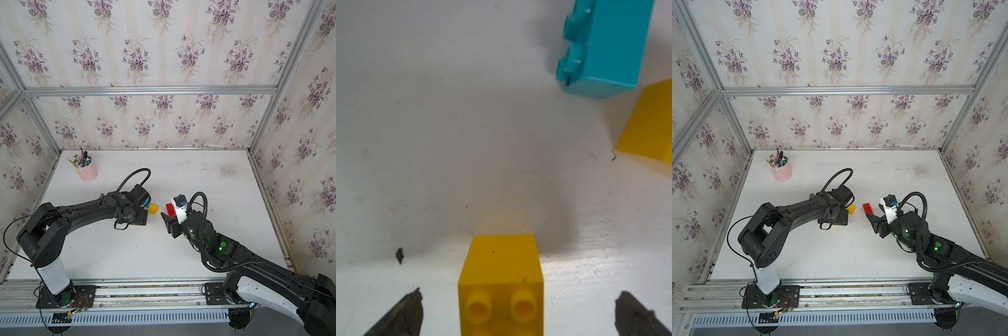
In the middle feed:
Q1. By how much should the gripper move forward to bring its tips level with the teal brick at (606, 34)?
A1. 0.028 m

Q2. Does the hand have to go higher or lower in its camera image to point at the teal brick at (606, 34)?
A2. up

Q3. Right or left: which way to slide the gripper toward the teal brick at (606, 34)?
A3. right

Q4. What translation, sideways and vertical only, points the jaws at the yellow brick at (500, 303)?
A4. left: 0.007 m / up: 0.010 m

